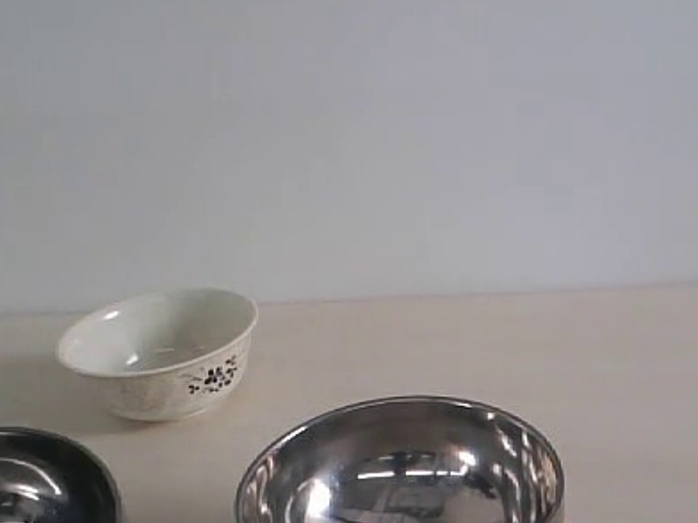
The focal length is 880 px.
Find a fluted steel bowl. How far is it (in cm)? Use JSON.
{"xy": [392, 477], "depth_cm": 41.1}
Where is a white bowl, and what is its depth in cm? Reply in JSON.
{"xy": [159, 351], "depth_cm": 61.2}
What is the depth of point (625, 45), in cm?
60.0
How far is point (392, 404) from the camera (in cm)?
42.0
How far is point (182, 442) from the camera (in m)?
0.546
